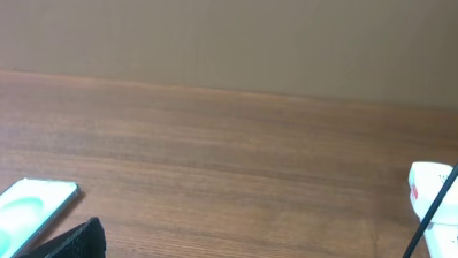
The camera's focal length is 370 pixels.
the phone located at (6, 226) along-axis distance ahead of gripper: 18.3 centimeters
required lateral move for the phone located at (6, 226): left
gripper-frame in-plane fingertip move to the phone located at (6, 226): left by 25.1 centimeters, down by 16.6 centimeters
